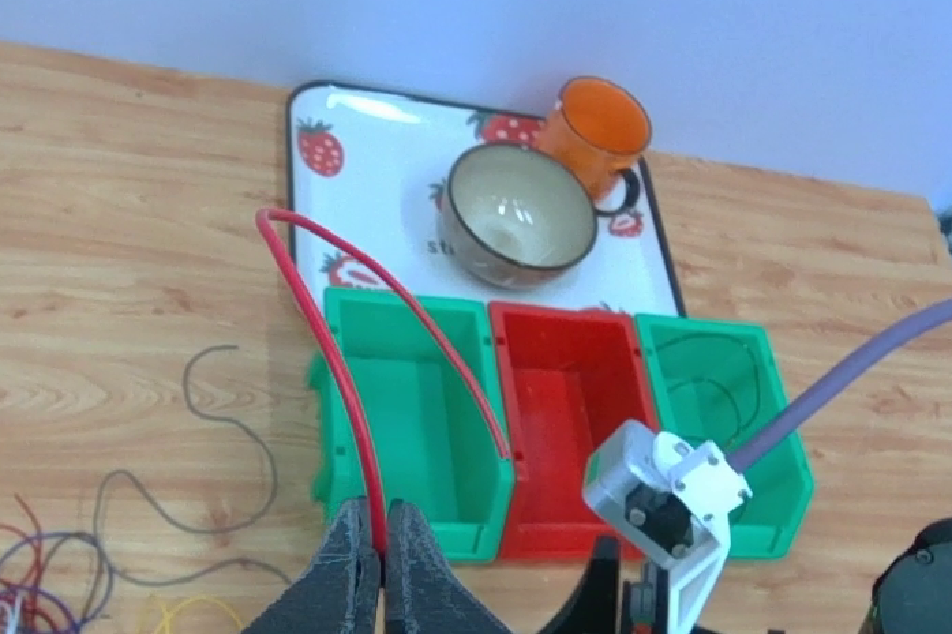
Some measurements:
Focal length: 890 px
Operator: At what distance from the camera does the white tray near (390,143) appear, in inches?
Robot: Depth: 31.3 in.
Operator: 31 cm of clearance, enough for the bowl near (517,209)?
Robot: Yes.
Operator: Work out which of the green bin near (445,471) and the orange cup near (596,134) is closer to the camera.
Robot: The green bin is nearer the lens.
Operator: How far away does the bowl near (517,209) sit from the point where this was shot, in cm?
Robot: About 76.2 cm.
